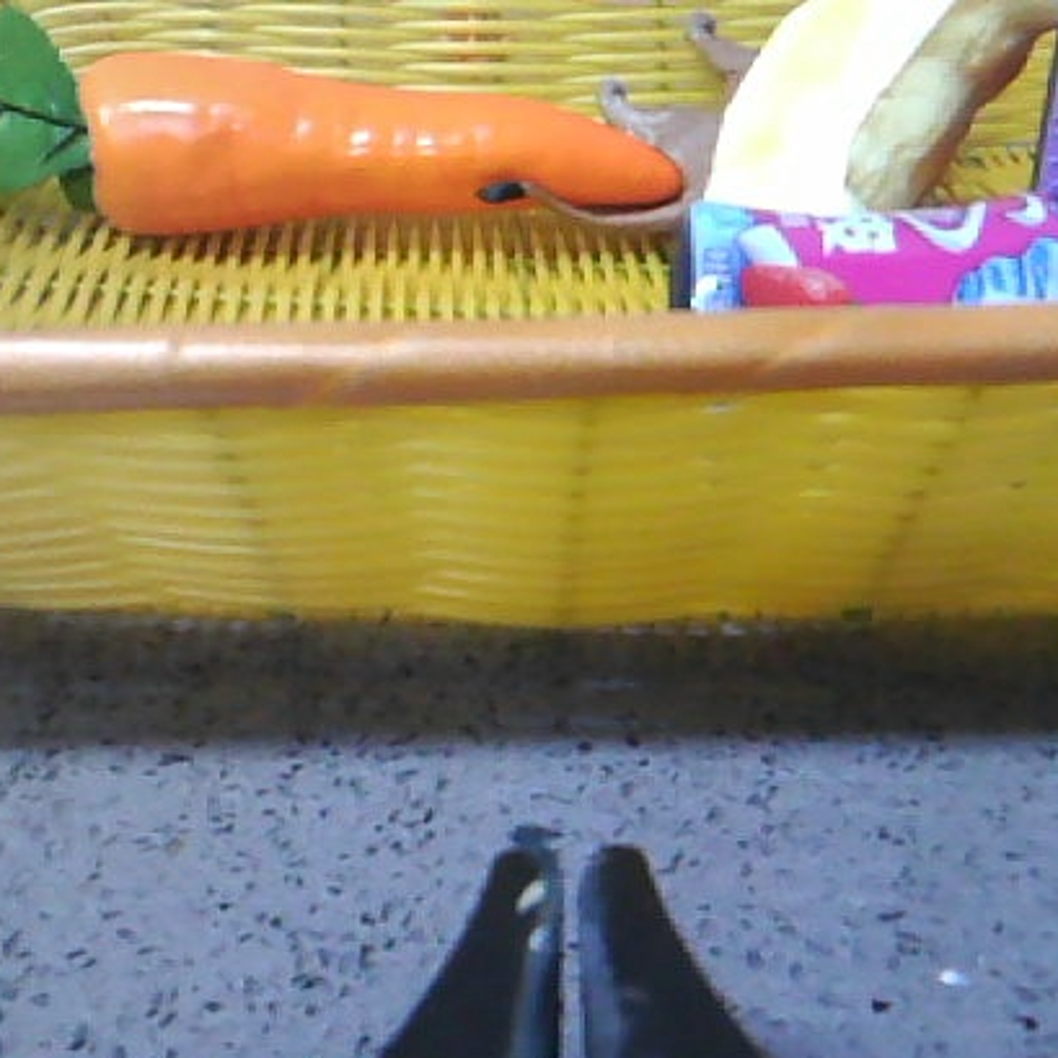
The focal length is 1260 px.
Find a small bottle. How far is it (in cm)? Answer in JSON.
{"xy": [1030, 247], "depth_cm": 20.1}
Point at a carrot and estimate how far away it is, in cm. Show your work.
Location: (208, 143)
Endpoints: (91, 143), (645, 143)
Span in pixels = 645 - 91 = 554 px
True span ≈ 13.1 cm
Depth = focal length × true span / span in pixels = 1260 × 13.1 / 554 = 29.8 cm
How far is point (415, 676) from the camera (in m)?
0.200
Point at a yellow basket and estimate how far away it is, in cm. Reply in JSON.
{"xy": [19, 407], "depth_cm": 13.7}
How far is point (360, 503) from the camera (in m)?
0.161
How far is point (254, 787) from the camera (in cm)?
18.1
